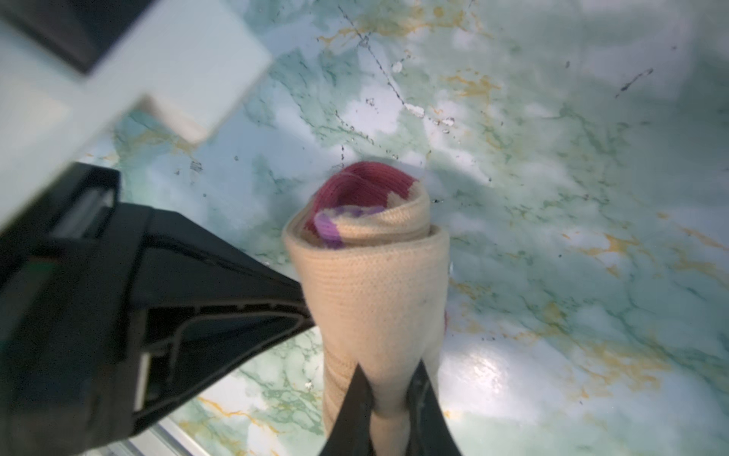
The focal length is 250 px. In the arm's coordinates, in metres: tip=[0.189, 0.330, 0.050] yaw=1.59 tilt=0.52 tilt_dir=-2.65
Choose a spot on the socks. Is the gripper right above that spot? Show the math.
Socks: pixel (370, 284)
Spot straight below the gripper: (400, 324)
Error right in the picture ≈ 0.004 m
Error up in the picture ≈ 0.034 m
Picture right, in the arm's axes = (cos(yaw), sin(yaw)) = (cos(1.59), sin(1.59)) = (-0.019, 1.000)
Picture up, in the arm's axes = (-sin(yaw), cos(yaw)) = (-1.000, -0.019)
Move = error right * picture right + error up * picture up = 0.004 * (-0.019, 1.000) + 0.034 * (-1.000, -0.019) = (-0.034, 0.003) m
Target = tip + move = (0.189, 0.330) + (-0.034, 0.003) = (0.155, 0.333) m
Length of the move = sqrt((-0.034)^2 + 0.003^2) = 0.034 m
Lined up (within 0.02 m)? 0.034 >= 0.02, so no
